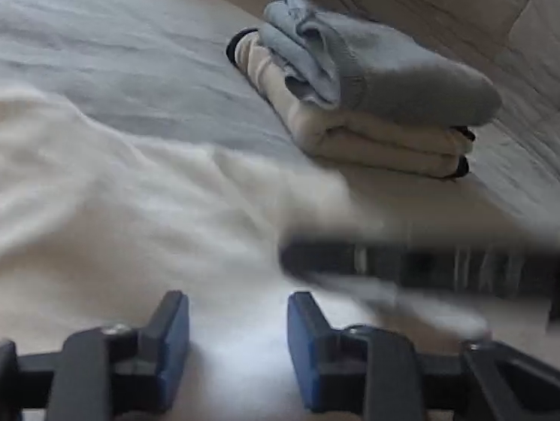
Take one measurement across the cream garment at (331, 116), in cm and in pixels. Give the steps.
True size ≈ 21.1 cm
Opposite edges: (246, 75), (451, 175)
Size in pixels = sqrt((451 - 246)^2 + (175 - 75)^2) = 228 px
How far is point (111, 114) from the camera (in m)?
0.343
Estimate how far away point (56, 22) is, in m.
0.436
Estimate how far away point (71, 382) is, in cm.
8.1
